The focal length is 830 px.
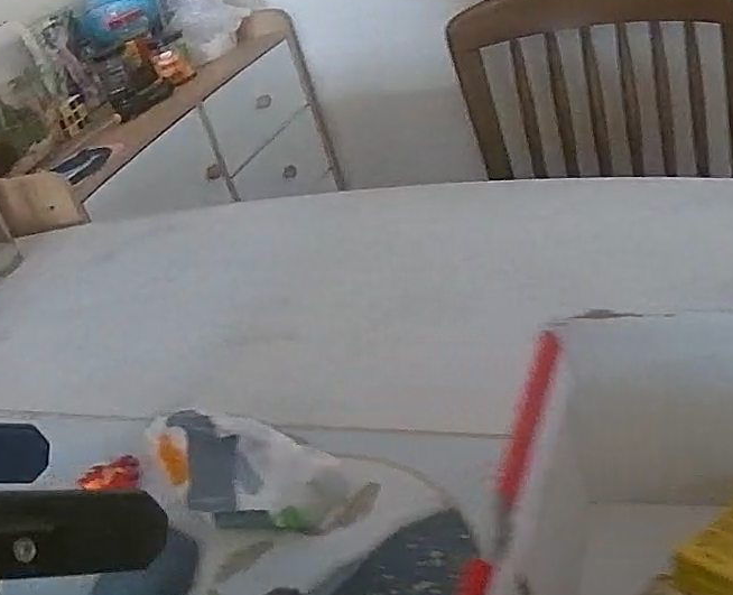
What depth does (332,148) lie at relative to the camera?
5.173 ft

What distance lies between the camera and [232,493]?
1.431 ft

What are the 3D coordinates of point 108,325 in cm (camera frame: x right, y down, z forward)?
(-23.6, 2.0, 73.5)

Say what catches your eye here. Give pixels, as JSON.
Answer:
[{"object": "red keychain", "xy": [111, 474]}]

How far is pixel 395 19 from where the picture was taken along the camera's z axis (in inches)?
54.20

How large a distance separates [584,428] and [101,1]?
1.338 meters

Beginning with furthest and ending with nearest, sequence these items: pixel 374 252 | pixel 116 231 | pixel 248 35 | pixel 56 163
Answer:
pixel 248 35
pixel 56 163
pixel 116 231
pixel 374 252

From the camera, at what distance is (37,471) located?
0.764 ft

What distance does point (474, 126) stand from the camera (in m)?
1.301

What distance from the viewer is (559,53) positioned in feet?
4.059

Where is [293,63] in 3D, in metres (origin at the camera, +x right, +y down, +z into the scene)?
(-0.141, -0.417, 1.455)

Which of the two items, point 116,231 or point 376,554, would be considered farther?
point 116,231

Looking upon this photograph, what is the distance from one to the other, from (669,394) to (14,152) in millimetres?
1114

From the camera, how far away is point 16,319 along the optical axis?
83.5 cm

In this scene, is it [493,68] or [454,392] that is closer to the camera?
[454,392]

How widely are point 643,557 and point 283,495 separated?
0.183 meters

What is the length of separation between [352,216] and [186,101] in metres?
0.612

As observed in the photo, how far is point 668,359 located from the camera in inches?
12.77
